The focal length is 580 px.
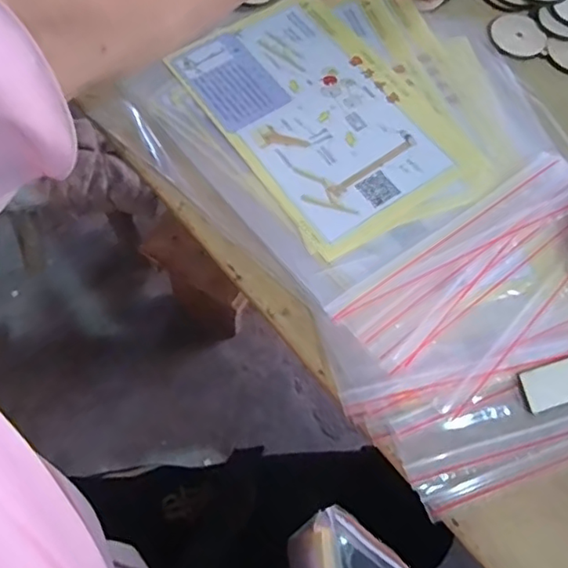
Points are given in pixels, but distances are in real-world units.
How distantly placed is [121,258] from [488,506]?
3.290 feet

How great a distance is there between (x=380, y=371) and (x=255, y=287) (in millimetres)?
94

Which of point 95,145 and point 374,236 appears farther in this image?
point 95,145

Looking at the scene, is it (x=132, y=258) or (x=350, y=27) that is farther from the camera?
(x=132, y=258)

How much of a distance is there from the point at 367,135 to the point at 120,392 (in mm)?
829

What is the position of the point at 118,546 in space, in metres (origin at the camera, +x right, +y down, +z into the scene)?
(-0.116, 0.184, 0.405)

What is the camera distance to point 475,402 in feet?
1.111

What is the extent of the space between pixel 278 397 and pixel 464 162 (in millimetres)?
731

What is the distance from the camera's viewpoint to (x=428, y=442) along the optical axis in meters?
0.332

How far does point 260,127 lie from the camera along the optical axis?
1.351 feet

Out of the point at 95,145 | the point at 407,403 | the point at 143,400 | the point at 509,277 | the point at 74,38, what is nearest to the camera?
the point at 74,38

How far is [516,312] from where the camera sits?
35.9cm

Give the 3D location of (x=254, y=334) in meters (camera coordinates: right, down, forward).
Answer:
(-0.058, 0.097, 1.120)

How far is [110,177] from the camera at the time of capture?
96.0 cm

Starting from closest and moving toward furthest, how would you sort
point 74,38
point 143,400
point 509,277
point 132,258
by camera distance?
1. point 74,38
2. point 509,277
3. point 143,400
4. point 132,258

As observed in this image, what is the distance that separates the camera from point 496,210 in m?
0.384

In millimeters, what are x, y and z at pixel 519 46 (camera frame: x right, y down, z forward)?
(185, -186, 454)

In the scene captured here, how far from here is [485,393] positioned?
341 millimetres

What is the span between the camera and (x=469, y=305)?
0.358m

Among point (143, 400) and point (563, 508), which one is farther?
point (143, 400)

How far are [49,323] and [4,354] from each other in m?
0.097

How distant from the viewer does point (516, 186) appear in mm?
392

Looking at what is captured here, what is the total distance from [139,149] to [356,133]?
0.504ft
